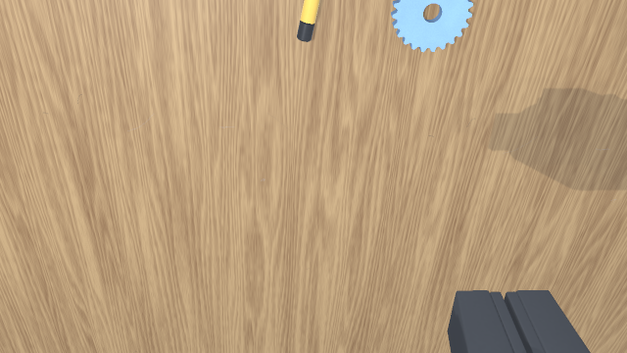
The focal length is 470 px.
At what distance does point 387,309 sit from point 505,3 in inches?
11.24

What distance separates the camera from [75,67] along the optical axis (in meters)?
0.326

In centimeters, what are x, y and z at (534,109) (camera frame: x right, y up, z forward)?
(15.9, 4.8, 34.0)

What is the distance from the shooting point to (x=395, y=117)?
0.344 meters

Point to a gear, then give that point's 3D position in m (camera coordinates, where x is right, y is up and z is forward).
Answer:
(430,28), at (0.075, 0.094, 0.303)

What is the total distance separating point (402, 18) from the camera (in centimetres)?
29.9

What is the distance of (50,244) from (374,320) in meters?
0.303

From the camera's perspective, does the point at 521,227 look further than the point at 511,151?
Yes

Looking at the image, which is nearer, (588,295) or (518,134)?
(518,134)

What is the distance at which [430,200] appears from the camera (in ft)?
1.259

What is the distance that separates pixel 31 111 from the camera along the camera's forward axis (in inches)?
13.54

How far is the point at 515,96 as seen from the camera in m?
0.335

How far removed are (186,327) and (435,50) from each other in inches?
13.67

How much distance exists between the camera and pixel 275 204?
0.387 meters

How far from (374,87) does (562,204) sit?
188mm

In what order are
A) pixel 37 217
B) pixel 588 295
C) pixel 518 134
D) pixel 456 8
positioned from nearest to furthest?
1. pixel 456 8
2. pixel 518 134
3. pixel 37 217
4. pixel 588 295

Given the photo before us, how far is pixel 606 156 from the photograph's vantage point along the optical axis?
36.1 cm

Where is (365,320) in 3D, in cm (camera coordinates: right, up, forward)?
(5.1, -14.0, 46.1)
